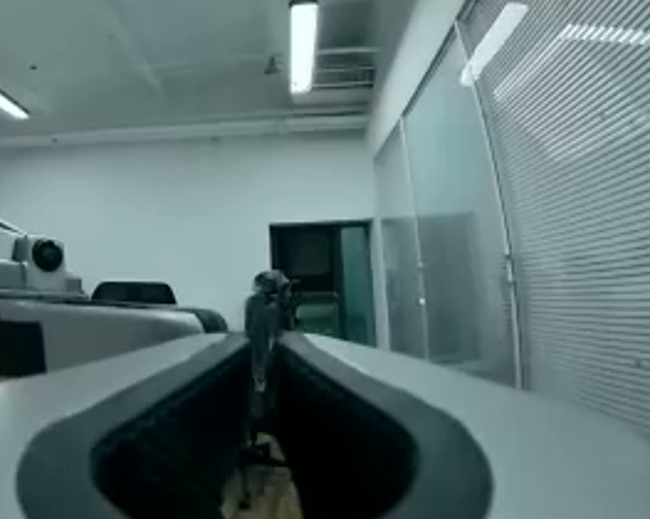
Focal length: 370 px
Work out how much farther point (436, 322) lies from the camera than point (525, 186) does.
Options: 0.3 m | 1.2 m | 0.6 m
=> 1.2 m
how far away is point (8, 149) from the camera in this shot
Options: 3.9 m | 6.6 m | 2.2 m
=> 3.9 m
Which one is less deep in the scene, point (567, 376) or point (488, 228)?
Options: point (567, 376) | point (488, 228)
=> point (567, 376)
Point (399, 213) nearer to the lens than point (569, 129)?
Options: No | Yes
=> No
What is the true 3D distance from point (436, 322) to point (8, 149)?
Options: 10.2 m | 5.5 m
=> 5.5 m
